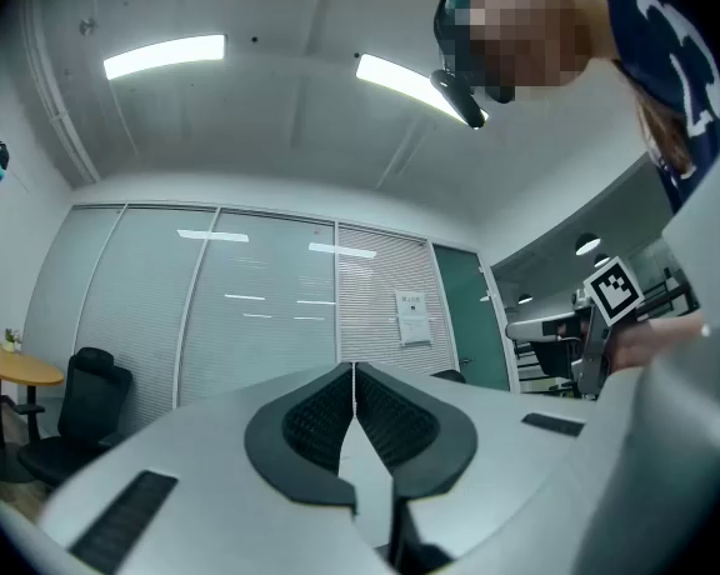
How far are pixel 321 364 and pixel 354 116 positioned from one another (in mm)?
2716

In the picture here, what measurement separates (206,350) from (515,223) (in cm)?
361.1

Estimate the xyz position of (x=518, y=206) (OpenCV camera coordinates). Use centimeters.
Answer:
(222.8, -108.5, 206.6)

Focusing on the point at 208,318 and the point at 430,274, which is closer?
the point at 208,318

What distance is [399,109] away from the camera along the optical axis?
69.06 inches

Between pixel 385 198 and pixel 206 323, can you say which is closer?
pixel 206 323

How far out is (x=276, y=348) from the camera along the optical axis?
121.0 centimetres

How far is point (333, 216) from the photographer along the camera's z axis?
1794 millimetres

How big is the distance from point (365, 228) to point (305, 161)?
1.202 m

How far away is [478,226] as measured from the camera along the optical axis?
2.672 meters

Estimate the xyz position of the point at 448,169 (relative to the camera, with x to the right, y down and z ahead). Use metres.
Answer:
(1.413, -1.845, 2.511)

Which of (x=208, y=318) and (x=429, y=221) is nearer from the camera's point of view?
(x=208, y=318)

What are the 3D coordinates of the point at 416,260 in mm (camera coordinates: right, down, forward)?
(610, -284, 1964)

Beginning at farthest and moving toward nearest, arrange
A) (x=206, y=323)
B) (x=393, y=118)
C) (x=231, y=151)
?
(x=393, y=118)
(x=231, y=151)
(x=206, y=323)

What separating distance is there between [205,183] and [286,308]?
5.253 ft

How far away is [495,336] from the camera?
2005 mm

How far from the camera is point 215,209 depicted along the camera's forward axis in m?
1.367

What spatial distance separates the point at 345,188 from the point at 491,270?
2377mm

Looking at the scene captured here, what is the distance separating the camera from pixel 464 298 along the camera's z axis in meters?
2.040

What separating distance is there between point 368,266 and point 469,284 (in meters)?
1.367

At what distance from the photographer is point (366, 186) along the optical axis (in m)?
2.154

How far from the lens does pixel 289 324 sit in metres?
1.297

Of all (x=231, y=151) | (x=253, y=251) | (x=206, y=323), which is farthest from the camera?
(x=231, y=151)
